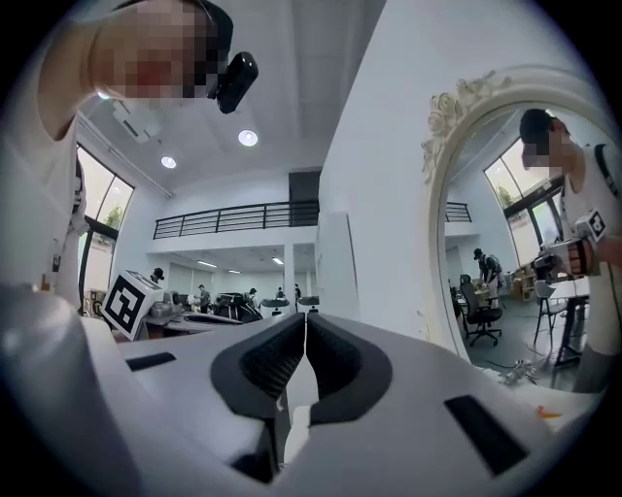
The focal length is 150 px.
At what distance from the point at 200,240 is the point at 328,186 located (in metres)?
4.23

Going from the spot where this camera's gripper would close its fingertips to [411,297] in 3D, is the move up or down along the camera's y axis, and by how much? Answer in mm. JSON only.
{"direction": "down", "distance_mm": 147}

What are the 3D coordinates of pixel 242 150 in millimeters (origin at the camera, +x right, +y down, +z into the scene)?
(-2420, -3365, 4546)

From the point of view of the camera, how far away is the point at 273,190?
15.136ft

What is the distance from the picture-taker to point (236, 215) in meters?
4.30

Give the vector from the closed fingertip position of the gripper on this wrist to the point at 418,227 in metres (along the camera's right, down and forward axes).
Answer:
(0.370, -0.105, 0.313)

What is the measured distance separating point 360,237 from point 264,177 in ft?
15.70

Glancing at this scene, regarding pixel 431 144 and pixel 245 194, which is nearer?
pixel 431 144

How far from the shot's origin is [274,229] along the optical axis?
13.167 ft

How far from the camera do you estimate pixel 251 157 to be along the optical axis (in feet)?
15.19

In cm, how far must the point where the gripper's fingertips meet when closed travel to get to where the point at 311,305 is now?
267.2

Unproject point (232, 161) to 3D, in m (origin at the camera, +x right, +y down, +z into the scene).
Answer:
(-2.787, -2.990, 4.597)

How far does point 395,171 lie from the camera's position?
1.693 ft

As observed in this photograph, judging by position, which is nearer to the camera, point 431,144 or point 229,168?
point 431,144

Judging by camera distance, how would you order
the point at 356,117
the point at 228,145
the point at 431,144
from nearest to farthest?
the point at 431,144, the point at 356,117, the point at 228,145

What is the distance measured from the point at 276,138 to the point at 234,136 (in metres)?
1.41

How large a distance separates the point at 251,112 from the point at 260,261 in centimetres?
492.8

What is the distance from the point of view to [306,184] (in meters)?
4.70

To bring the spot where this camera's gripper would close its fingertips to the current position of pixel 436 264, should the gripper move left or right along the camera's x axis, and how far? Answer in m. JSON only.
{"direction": "right", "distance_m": 0.347}

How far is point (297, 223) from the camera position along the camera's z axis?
166.61 inches

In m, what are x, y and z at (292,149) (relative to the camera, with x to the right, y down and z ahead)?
(-0.608, -3.348, 4.713)

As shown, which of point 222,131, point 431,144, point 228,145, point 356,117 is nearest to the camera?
point 431,144

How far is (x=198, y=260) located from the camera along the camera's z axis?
504.1 centimetres

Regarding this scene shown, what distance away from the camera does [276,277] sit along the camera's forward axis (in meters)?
6.19

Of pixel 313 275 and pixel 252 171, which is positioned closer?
pixel 252 171

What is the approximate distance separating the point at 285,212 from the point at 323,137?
10.585ft

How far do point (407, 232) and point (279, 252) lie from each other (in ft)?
14.12
